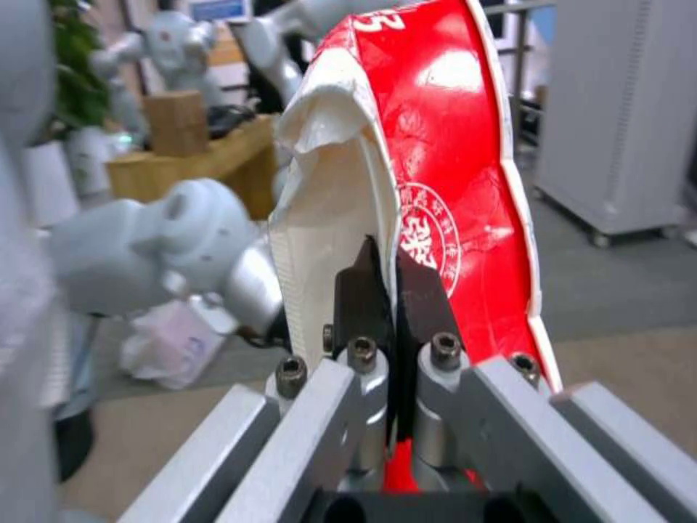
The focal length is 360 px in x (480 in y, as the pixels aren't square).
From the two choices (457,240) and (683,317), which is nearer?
(457,240)

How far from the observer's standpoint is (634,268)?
127.8 cm

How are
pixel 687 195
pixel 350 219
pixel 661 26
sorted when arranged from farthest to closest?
pixel 687 195 → pixel 661 26 → pixel 350 219

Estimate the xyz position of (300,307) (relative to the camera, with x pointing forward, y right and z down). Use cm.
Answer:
(15.7, -2.1, 1.6)

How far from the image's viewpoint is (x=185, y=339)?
1.171 m

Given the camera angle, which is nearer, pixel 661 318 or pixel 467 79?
pixel 467 79

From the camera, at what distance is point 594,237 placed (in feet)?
4.858

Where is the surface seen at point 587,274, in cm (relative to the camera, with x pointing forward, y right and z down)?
(130.2, 88.9, 4.0)

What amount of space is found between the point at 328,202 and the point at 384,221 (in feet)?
0.115

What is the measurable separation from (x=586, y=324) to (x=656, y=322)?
0.193 meters

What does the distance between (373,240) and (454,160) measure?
5.2cm

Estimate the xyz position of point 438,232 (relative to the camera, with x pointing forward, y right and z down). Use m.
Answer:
(0.150, 0.039, -0.009)

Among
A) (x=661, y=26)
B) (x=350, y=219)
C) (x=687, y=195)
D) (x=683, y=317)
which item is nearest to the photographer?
(x=350, y=219)

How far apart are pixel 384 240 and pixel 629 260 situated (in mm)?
1596

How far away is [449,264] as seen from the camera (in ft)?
0.490

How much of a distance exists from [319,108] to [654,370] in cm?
119.9

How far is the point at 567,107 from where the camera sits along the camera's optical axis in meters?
1.538

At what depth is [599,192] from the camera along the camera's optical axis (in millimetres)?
1437

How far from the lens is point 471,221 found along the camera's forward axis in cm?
15.4

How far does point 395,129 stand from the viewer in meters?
0.152

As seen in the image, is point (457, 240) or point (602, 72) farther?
point (602, 72)

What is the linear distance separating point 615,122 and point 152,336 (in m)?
1.761

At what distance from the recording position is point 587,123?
145.2 centimetres
